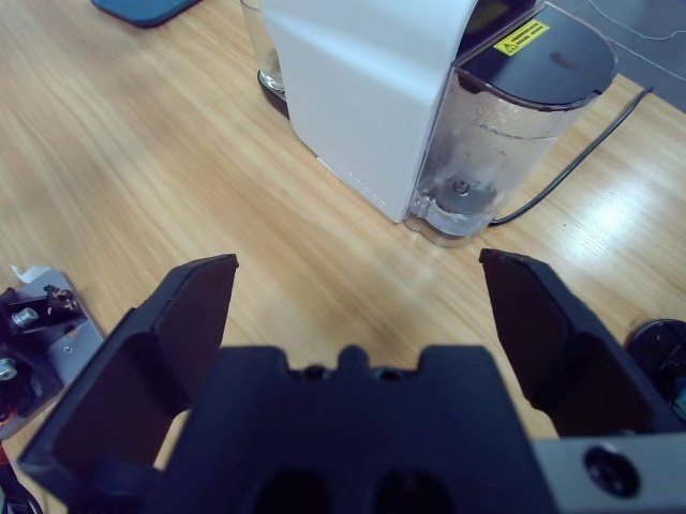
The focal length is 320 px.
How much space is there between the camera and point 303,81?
0.285m

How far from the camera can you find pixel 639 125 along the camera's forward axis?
0.401m

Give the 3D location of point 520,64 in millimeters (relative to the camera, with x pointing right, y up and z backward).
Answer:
(96, 118, -180)

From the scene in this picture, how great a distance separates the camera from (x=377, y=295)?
0.299 meters

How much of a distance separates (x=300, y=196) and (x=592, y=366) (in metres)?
0.310

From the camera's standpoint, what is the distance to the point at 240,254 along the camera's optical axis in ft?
1.024

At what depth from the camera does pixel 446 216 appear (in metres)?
0.286

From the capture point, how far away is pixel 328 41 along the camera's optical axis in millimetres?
230

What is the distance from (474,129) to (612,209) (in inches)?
10.06

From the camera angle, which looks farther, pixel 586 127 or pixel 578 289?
pixel 586 127

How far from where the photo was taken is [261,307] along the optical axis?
291mm

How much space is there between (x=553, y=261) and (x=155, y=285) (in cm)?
38.6

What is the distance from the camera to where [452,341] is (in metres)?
0.283

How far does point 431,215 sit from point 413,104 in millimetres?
109

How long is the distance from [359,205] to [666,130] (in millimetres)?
422

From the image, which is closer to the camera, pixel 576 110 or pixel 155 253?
pixel 576 110

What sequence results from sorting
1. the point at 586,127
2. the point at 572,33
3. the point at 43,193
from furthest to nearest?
the point at 586,127, the point at 43,193, the point at 572,33

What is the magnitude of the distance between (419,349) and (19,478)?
1.105 feet

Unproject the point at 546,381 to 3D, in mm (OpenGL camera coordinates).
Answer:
(50, -28, -81)

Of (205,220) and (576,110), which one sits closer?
(576,110)

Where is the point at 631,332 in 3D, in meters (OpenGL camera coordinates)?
(0.259, -0.056, -0.290)

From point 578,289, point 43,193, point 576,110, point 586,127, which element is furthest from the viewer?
point 586,127

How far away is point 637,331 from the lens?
0.284 meters
